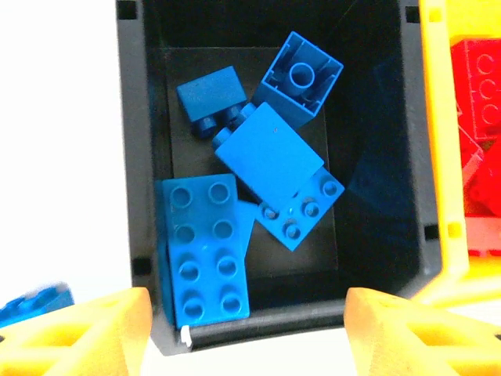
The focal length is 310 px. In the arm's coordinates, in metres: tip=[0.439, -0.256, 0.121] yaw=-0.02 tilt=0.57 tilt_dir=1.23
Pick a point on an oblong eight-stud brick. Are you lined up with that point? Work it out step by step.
Oblong eight-stud brick: pixel (203, 251)
Going straight down, the gripper lands at: (229, 277)
Offset right in the picture ~ -0.011 m
Offset up in the picture ~ 0.012 m
Picture right, in the arm's axes = (cos(yaw), sin(yaw)) = (cos(-0.02), sin(-0.02)) = (1.000, -0.020)
Picture up, in the arm's axes = (-sin(yaw), cos(yaw)) = (0.020, 1.000)
Move = offset right * picture right + offset up * picture up = -0.011 * (1.000, -0.020) + 0.012 * (0.020, 1.000) = (-0.011, 0.012) m
Target = tip + move = (0.439, -0.256) + (-0.011, 0.012) = (0.428, -0.244) m
Length of the move = sqrt((-0.011)**2 + 0.012**2) = 0.016 m
Lined up (within 0.02 m)? 0.016 < 0.02, so yes
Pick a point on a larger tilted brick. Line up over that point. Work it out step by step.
Larger tilted brick: pixel (270, 153)
Going straight down, the gripper lands at: (229, 277)
Offset right in the picture ~ 0.018 m
Offset up in the picture ~ 0.054 m
Picture right, in the arm's axes = (cos(yaw), sin(yaw)) = (cos(-0.02), sin(-0.02)) = (1.000, -0.020)
Picture up, in the arm's axes = (-sin(yaw), cos(yaw)) = (0.020, 1.000)
Move = offset right * picture right + offset up * picture up = 0.018 * (1.000, -0.020) + 0.054 * (0.020, 1.000) = (0.019, 0.054) m
Target = tip + move = (0.439, -0.256) + (0.019, 0.054) = (0.458, -0.202) m
Length of the move = sqrt(0.019**2 + 0.054**2) = 0.057 m
Already lined up (within 0.02 m)? 0.057 >= 0.02, so no
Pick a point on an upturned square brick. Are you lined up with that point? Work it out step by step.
Upturned square brick: pixel (301, 78)
Going straight down, the gripper lands at: (229, 277)
Offset right in the picture ~ 0.041 m
Offset up in the picture ~ 0.099 m
Picture right, in the arm's axes = (cos(yaw), sin(yaw)) = (cos(-0.02), sin(-0.02)) = (1.000, -0.020)
Picture up, in the arm's axes = (-sin(yaw), cos(yaw)) = (0.020, 1.000)
Move = offset right * picture right + offset up * picture up = 0.041 * (1.000, -0.020) + 0.099 * (0.020, 1.000) = (0.043, 0.098) m
Target = tip + move = (0.439, -0.256) + (0.043, 0.098) = (0.482, -0.158) m
Length of the move = sqrt(0.043**2 + 0.098**2) = 0.107 m
Lined up (within 0.02 m)? 0.107 >= 0.02, so no
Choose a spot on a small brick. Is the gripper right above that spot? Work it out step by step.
Small brick: pixel (210, 94)
Going straight down, the gripper lands at: (229, 277)
Offset right in the picture ~ -0.007 m
Offset up in the picture ~ 0.088 m
Picture right, in the arm's axes = (cos(yaw), sin(yaw)) = (cos(-0.02), sin(-0.02)) = (1.000, -0.020)
Picture up, in the arm's axes = (-sin(yaw), cos(yaw)) = (0.020, 1.000)
Move = offset right * picture right + offset up * picture up = -0.007 * (1.000, -0.020) + 0.088 * (0.020, 1.000) = (-0.005, 0.088) m
Target = tip + move = (0.439, -0.256) + (-0.005, 0.088) = (0.434, -0.168) m
Length of the move = sqrt((-0.005)**2 + 0.088**2) = 0.088 m
Lined up (within 0.02 m)? 0.088 >= 0.02, so no
